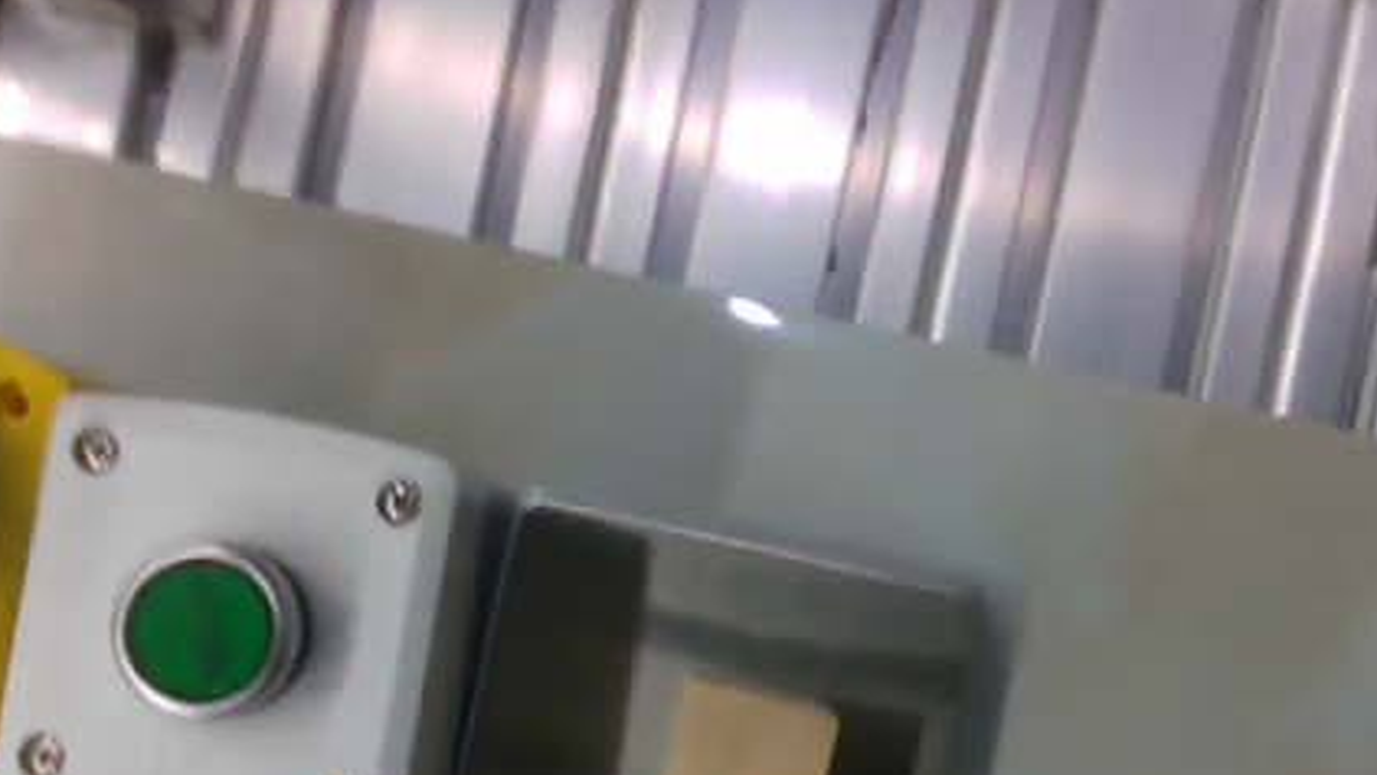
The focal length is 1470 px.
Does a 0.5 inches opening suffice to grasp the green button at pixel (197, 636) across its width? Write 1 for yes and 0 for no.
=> 0
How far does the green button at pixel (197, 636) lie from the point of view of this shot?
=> 23.9 centimeters
